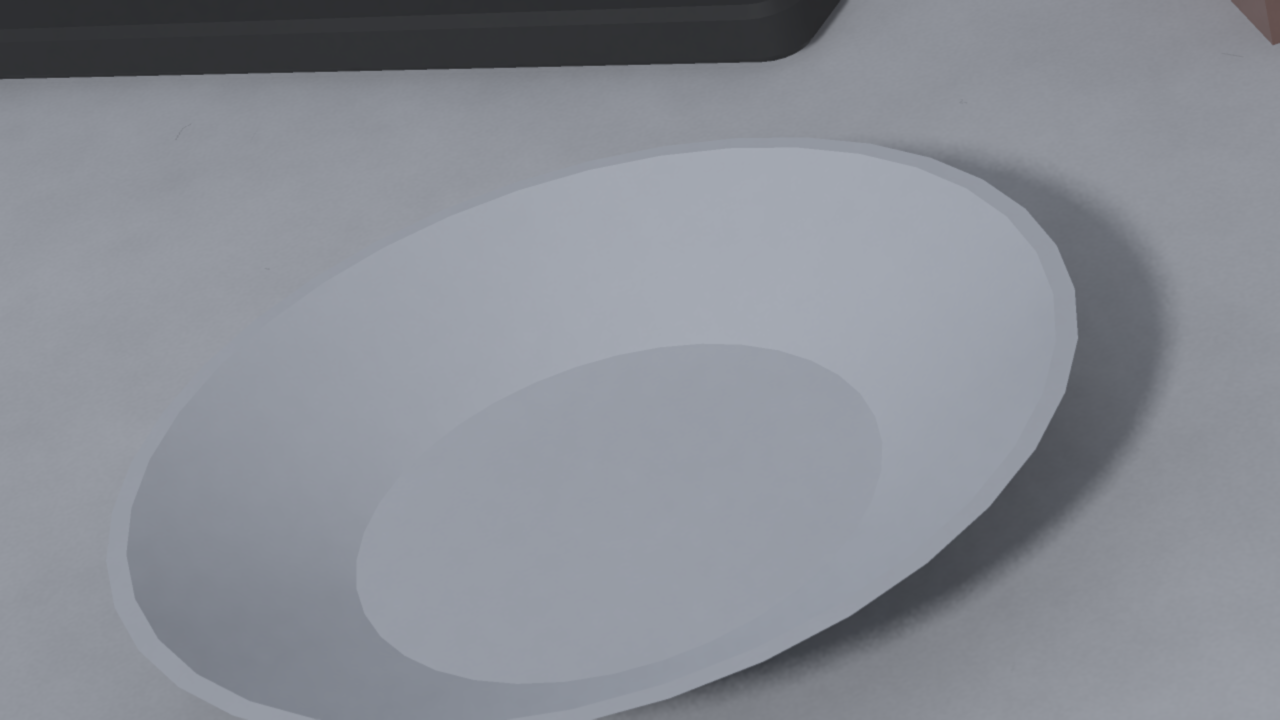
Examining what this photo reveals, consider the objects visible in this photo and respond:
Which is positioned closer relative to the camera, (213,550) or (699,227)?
(213,550)

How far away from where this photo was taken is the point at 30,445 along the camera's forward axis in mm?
498

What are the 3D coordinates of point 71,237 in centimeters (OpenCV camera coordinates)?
(-10.7, -2.3, 55.9)

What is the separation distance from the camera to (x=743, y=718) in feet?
1.27

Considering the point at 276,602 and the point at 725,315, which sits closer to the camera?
the point at 276,602

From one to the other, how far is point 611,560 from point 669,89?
0.480ft

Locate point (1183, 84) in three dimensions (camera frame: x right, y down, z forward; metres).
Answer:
(0.090, -0.046, 0.493)

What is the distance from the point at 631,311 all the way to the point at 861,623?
0.09 metres

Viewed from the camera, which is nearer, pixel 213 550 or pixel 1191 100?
pixel 213 550

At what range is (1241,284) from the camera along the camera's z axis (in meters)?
0.44

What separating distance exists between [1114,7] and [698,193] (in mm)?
97

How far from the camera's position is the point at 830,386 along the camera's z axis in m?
0.44

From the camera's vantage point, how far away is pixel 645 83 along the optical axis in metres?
0.55

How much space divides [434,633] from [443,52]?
0.599 ft

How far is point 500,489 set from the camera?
441 millimetres

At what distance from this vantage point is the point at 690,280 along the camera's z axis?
0.47m

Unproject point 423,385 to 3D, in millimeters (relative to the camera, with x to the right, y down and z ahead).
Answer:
(-34, 4, 463)

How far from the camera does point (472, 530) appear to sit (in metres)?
0.43

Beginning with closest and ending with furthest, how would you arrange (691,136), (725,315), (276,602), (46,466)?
(276,602) < (725,315) < (46,466) < (691,136)

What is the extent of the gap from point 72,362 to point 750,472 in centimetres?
14.7

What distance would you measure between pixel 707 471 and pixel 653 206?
0.06 meters

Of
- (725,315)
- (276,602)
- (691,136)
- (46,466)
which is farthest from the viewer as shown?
(691,136)

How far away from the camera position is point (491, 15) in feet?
1.84
